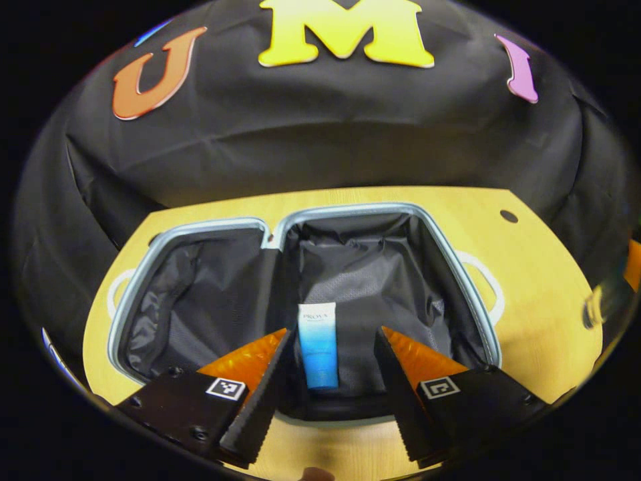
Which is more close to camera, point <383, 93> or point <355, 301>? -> Point <355, 301>.
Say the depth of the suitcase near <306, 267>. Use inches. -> ~11.7 in.
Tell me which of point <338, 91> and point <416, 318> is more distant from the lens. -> Point <338, 91>.
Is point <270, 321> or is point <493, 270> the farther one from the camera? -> Point <493, 270>.
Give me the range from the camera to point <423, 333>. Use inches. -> ~8.0 in.
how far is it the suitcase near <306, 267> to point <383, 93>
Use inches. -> ~15.3 in.
